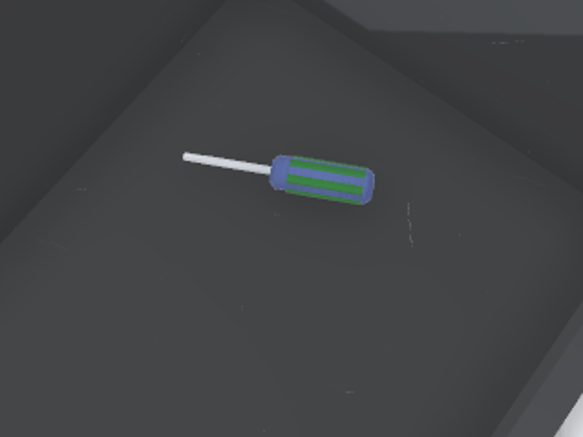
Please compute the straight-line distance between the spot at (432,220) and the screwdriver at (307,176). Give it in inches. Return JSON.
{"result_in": 2.9}
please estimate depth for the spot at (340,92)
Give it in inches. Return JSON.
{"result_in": 24.5}
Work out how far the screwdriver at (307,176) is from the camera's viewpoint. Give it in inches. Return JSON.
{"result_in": 23.1}
